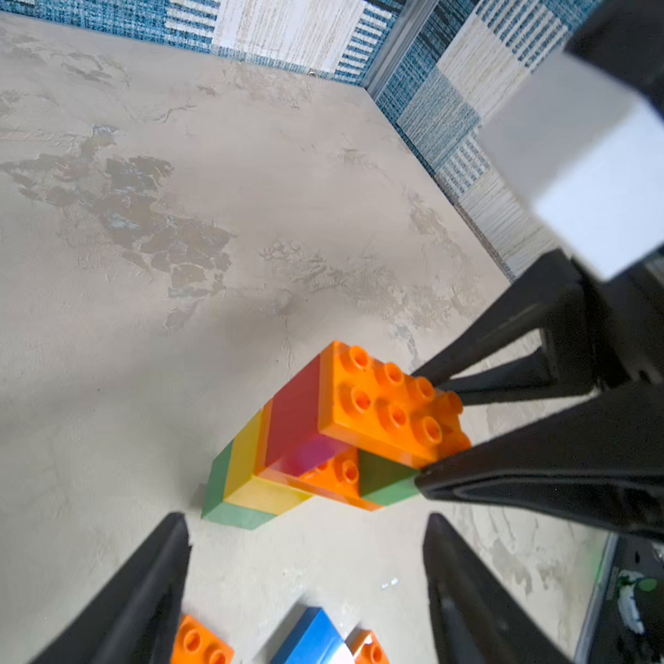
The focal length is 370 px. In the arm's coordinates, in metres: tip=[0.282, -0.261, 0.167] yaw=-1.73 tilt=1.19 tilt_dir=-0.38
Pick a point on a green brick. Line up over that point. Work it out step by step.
Green brick: at (387, 478)
Going straight down, the gripper lands at: (179, 585)
Gap right in the image ~ 0.051 m
Gap up in the image ~ 0.027 m
Image right, in the arm's axes = (cos(yaw), sin(yaw)) = (cos(-1.73), sin(-1.73)) = (-0.159, -0.987)
Image up, in the arm's axes = (-sin(yaw), cos(yaw)) = (0.987, -0.159)
Move = gap right * image right + gap up * image up = 0.051 * (-0.159, -0.987) + 0.027 * (0.987, -0.159) = (0.019, -0.055) m
Goal = tip + move = (0.282, -0.261) + (0.019, -0.055) = (0.301, -0.316) m
Length of the move = sqrt(0.019**2 + (-0.055)**2) = 0.058 m
Lined up already (within 0.02 m)? 0.058 >= 0.02, so no
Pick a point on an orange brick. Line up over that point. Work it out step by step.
Orange brick: at (198, 642)
Going straight down, the gripper lands at: (179, 585)
Gap right in the image ~ 0.013 m
Gap up in the image ~ -0.022 m
Image right, in the arm's axes = (cos(yaw), sin(yaw)) = (cos(-1.73), sin(-1.73)) = (-0.159, -0.987)
Image up, in the arm's axes = (-sin(yaw), cos(yaw)) = (0.987, -0.159)
Move = gap right * image right + gap up * image up = 0.013 * (-0.159, -0.987) + (-0.022) * (0.987, -0.159) = (-0.024, -0.009) m
Goal = tip + move = (0.282, -0.261) + (-0.024, -0.009) = (0.258, -0.270) m
Length of the move = sqrt((-0.024)**2 + (-0.009)**2) = 0.026 m
Lined up already (within 0.02 m)? 0.026 >= 0.02, so no
